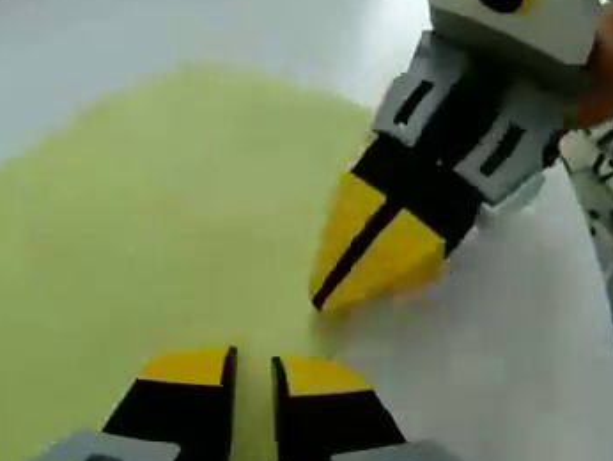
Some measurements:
Question: How much farther into the scene does the spot at pixel <73, 71> lie than the spot at pixel <48, 194>? [cm] Return JSON.
Answer: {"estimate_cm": 10.6}

Question: When you look at this photo, can you tell me which of the two, the spot at pixel <270, 222> or the spot at pixel <426, 112>, is positioned farther away from the camera that took it? Return JSON.
Answer: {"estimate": "spot at pixel <270, 222>"}

Question: the spot at pixel <20, 431> vs the spot at pixel <252, 282>, which is further away
Return JSON.
Answer: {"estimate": "spot at pixel <252, 282>"}

